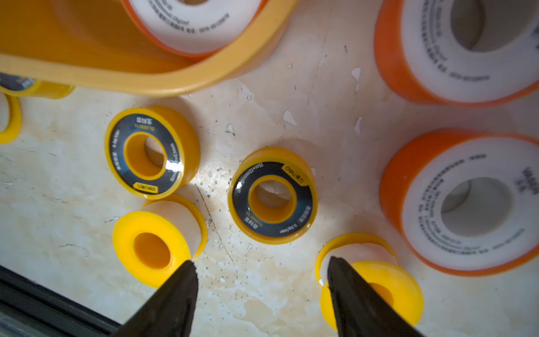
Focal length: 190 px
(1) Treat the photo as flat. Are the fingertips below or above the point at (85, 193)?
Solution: below
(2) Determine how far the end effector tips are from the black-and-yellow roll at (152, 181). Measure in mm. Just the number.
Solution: 86
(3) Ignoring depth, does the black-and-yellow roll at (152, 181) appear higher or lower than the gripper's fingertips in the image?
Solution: higher
